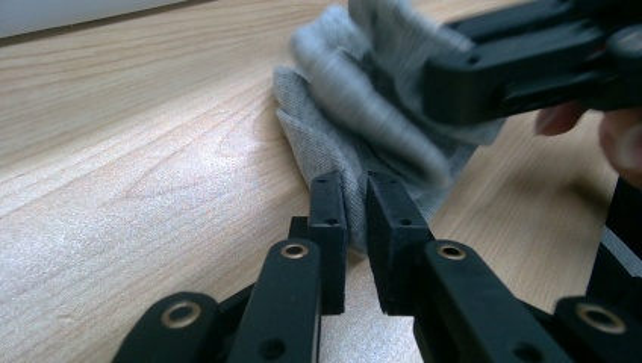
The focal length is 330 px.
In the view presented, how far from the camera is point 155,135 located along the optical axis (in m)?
0.108

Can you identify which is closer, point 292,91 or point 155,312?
point 155,312

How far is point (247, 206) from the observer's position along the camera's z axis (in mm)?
107

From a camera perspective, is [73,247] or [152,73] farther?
[152,73]

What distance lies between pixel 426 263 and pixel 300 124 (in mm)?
60

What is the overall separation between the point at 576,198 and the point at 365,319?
153mm

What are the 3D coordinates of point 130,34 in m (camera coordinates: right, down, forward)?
(-0.073, -0.057, 0.125)

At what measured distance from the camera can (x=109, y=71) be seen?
4.46 inches

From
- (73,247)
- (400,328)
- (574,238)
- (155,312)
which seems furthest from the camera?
(574,238)

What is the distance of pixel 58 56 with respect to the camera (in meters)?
0.109

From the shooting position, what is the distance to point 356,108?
0.339 feet

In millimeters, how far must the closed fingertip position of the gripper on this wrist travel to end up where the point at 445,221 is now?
48

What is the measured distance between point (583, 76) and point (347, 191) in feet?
0.221

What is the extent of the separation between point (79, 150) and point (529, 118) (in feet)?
0.764

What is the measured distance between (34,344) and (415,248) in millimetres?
86

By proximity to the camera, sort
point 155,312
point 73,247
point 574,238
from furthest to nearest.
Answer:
point 574,238, point 73,247, point 155,312

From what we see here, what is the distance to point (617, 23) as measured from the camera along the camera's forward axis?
0.088m

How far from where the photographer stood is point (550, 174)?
0.183m

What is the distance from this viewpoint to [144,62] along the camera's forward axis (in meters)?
0.121

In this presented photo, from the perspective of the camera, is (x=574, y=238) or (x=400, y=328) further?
(x=574, y=238)

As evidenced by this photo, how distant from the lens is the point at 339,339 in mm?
96

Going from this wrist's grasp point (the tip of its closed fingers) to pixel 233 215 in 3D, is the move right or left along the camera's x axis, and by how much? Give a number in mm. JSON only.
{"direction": "left", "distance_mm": 37}

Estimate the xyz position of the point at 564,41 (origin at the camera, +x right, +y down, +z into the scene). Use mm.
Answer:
(60, -35, 81)

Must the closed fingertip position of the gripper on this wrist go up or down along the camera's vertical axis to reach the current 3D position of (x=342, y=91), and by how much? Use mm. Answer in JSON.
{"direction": "up", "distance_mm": 34}

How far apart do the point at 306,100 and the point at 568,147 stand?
18.9 centimetres

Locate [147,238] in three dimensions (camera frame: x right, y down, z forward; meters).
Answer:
(-0.048, 0.016, 0.091)

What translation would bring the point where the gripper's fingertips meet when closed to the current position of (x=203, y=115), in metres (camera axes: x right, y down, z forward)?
(-0.052, -0.031, 0.005)
